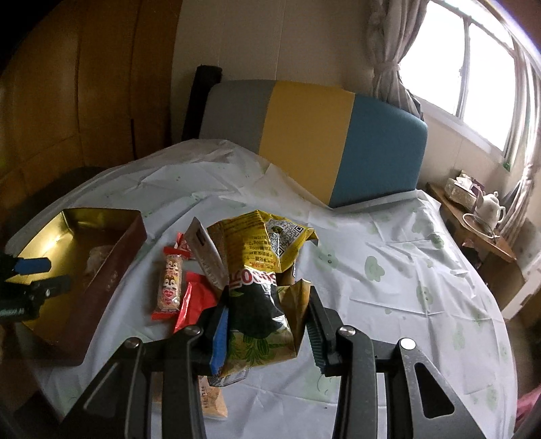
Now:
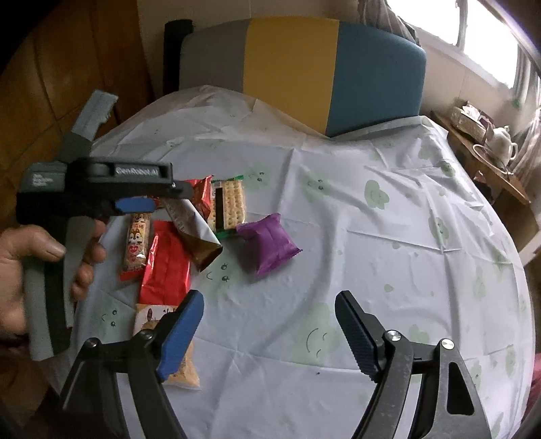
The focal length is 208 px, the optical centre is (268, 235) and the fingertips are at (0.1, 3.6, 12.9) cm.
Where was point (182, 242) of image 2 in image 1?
[215, 295]
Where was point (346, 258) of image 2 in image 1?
[348, 320]
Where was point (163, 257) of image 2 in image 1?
[196, 306]
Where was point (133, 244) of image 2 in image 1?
[168, 289]
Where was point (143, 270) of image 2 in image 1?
[176, 314]
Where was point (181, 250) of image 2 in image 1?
[214, 302]
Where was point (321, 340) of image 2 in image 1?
[328, 382]
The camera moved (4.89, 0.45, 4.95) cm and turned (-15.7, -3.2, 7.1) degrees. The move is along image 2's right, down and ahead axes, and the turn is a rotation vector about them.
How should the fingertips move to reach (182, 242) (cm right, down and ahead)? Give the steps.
Match in image 1: (215, 295)
Lens distortion: small
Corrected for the turn = (215, 295) rotated by (15.7, 3.2, -7.1) degrees = (233, 241)
Parallax in x = 233 − 182 = 51 px
Pixels from centre = 233 − 268 = -35 px
Depth = (focal length × move right − pixels from centre × move ahead) / parallax = (208 × 4.89 − (-35) × 4.95) / 51 = (1017.12 − (-173.25)) / 51 = 1190.37 / 51 = 23.3 cm
Right of the camera ≈ -10.2 cm
Down from the camera ≈ 0.8 cm
From the fingertips = (right, down, depth) − fingertips = (-10.2, 0.8, 23.3) − (0.1, 3.6, 12.9) = (-10.3, -2.8, 10.4) cm
Between the fingers? no
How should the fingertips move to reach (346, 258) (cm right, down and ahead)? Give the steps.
Match in image 1: (348, 320)
Lens distortion: too large to triangulate
Depth ≈ 22.9 cm
Right of the camera ≈ 9.1 cm
Down from the camera ≈ 2.7 cm
From the fingertips = (right, down, depth) − fingertips = (9.1, 2.7, 22.9) − (0.1, 3.6, 12.9) = (9.0, -0.9, 10.0) cm
Between the fingers? no
